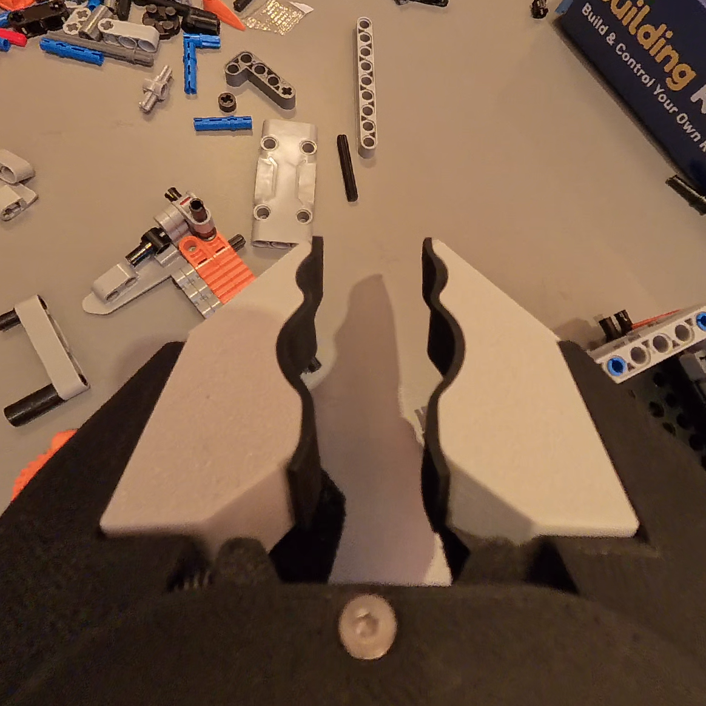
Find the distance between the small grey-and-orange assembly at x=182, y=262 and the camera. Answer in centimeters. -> 18.9
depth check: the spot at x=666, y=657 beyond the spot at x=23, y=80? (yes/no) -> No.
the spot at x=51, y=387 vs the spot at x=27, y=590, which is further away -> spot at x=51, y=387
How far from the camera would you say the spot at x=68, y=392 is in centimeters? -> 17.4
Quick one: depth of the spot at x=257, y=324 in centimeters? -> 9.8
